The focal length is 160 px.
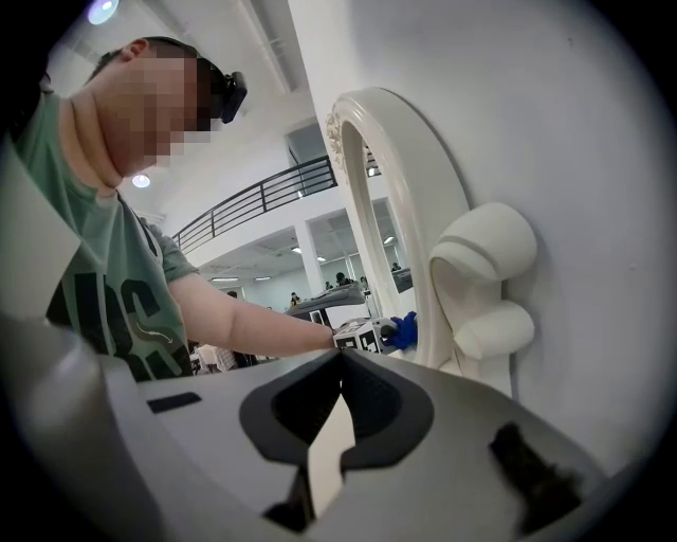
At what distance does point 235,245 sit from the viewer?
10.231 ft

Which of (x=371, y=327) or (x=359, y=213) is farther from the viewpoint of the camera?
(x=359, y=213)

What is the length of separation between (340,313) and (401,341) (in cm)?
74.3

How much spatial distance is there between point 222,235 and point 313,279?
7.993 ft

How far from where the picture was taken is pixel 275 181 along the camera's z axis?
9.965 ft

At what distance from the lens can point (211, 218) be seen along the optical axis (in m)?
3.214

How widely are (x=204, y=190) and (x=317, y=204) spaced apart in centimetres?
321.0

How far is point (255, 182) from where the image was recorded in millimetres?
3104

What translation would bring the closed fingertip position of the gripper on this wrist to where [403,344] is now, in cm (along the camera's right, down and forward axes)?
(17.0, 13.8, 26.5)

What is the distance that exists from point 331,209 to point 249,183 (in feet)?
6.986

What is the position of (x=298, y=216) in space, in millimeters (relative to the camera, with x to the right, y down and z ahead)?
(-761, -997, 2866)

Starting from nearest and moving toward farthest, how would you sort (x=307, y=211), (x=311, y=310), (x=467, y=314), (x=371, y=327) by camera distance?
(x=467, y=314) < (x=371, y=327) < (x=311, y=310) < (x=307, y=211)

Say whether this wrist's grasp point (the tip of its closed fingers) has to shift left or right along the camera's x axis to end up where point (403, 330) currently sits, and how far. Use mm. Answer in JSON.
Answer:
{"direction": "right", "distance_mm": 172}

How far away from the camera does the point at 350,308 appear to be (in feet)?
3.679

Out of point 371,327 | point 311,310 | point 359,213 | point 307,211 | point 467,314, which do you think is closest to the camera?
point 467,314

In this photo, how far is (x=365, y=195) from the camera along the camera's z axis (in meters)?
0.544

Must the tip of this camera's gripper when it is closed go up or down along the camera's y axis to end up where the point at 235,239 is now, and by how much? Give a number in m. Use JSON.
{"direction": "up", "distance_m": 0.707}

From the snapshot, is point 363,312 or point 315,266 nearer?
point 363,312

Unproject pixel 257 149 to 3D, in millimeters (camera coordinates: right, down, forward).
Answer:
(-1901, -2786, 2968)

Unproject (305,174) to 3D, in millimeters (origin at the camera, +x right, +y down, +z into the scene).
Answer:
(-704, -1961, 2965)

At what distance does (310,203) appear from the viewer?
282.4 centimetres

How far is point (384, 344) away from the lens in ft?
1.193

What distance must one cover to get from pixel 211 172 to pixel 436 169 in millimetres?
5089

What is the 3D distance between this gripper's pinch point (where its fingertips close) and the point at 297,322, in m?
0.291

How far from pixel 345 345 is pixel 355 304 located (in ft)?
2.767

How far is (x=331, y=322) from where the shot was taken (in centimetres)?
106.3

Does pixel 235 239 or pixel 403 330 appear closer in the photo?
pixel 403 330
